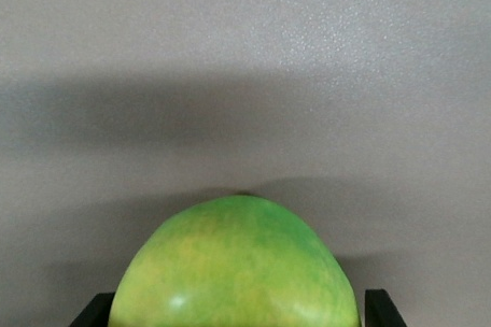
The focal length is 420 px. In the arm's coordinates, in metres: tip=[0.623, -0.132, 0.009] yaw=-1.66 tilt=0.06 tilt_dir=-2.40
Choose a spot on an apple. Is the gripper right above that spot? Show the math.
Apple: pixel (236, 310)
Going straight down, the gripper lands at: (243, 299)
Error right in the image ≈ 0.000 m
Error up in the image ≈ 0.025 m (measured in the arm's xy plane; from this camera angle, the point appears below the landing spot)
Image right, in the arm's axes = (cos(yaw), sin(yaw)) = (cos(-1.66), sin(-1.66)) = (-0.089, -0.996)
Image up, in the arm's axes = (-sin(yaw), cos(yaw)) = (0.996, -0.089)
Move = error right * image right + error up * image up = 0.000 * (-0.089, -0.996) + 0.025 * (0.996, -0.089) = (0.025, -0.002) m
New position = tip + move = (0.623, -0.132) + (0.025, -0.002) = (0.648, -0.134) m
Length of the move = sqrt(0.025^2 + (-0.002)^2) = 0.025 m
Lined up (within 0.02 m)? 0.025 >= 0.02, so no
